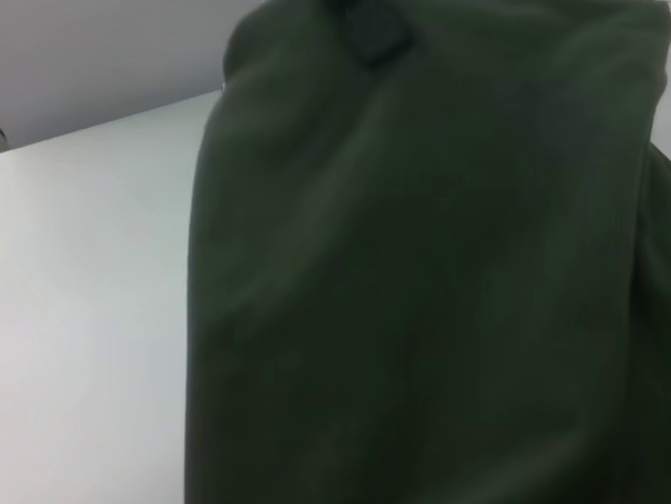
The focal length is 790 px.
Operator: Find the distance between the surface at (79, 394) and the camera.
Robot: 0.379 m.
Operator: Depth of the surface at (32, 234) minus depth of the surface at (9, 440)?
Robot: 0.175 m.
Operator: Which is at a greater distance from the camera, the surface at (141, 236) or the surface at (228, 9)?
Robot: The surface at (228, 9).
